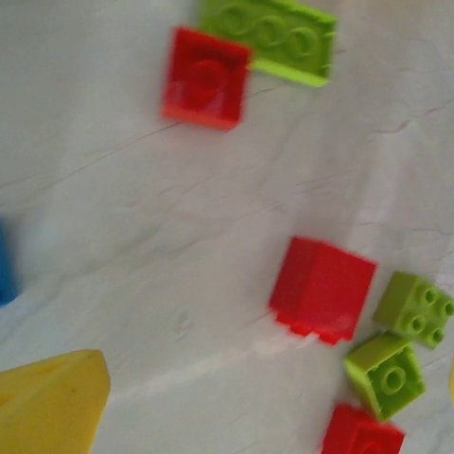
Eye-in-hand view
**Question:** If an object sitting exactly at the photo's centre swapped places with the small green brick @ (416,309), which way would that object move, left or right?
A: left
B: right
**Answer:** B: right

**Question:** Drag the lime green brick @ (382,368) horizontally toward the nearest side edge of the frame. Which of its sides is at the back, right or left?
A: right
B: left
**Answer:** B: left

